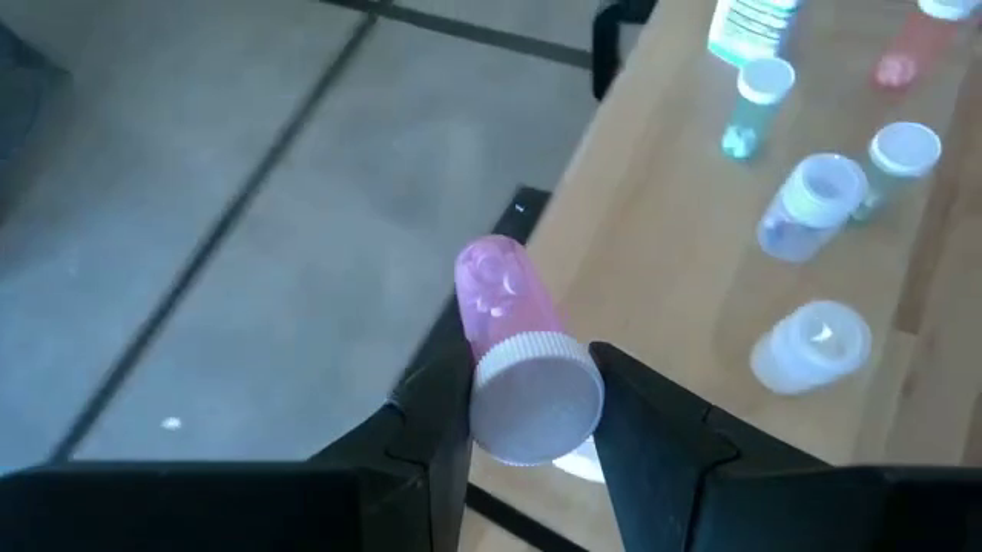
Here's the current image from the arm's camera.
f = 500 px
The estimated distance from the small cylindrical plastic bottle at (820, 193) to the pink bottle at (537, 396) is 22.3 cm.
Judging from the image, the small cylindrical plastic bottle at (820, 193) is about 6.3 cm long.
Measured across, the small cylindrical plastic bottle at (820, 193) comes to 3.2 cm.
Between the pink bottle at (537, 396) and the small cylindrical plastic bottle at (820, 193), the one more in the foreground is the pink bottle.
